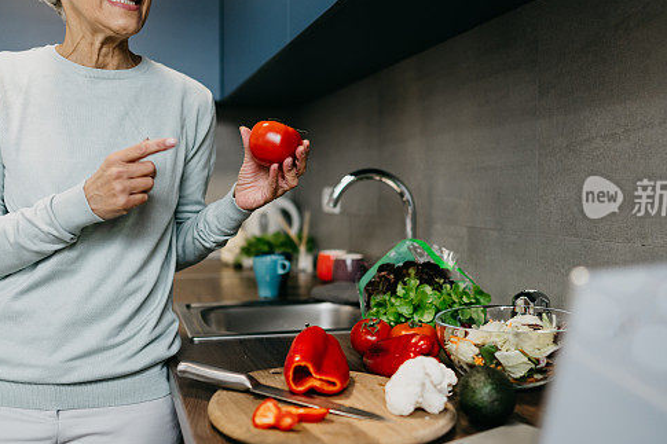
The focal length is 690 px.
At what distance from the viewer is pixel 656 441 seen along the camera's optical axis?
0.53m

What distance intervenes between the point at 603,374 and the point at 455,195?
45.8 inches

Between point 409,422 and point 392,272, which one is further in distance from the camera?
point 392,272

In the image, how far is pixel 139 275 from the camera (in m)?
1.20

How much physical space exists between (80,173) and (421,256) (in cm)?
63

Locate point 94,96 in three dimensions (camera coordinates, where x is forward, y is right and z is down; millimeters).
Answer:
(1203, -418, -219)

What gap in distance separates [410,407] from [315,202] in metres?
1.99

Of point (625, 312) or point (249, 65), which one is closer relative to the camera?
point (625, 312)

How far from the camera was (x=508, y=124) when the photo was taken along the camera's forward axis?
4.48 ft

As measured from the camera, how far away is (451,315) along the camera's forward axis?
1.08m

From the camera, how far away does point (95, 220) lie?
1044 millimetres

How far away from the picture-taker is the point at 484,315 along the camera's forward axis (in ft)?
3.41

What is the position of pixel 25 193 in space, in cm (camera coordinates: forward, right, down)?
(116, -51, -5)

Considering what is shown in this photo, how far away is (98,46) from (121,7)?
0.10 m

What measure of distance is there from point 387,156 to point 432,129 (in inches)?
13.0

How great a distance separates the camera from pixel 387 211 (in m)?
2.03

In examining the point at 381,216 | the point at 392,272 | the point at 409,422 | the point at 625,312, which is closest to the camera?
the point at 625,312

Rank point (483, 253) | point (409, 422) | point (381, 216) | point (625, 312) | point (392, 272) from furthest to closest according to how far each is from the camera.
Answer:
point (381, 216) > point (483, 253) > point (392, 272) > point (409, 422) > point (625, 312)

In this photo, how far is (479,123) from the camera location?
1.47 metres

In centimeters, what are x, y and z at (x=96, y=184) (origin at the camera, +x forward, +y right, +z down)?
(102, -35, -6)

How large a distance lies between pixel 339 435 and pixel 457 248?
2.88 feet

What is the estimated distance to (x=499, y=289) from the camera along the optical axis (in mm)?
1404
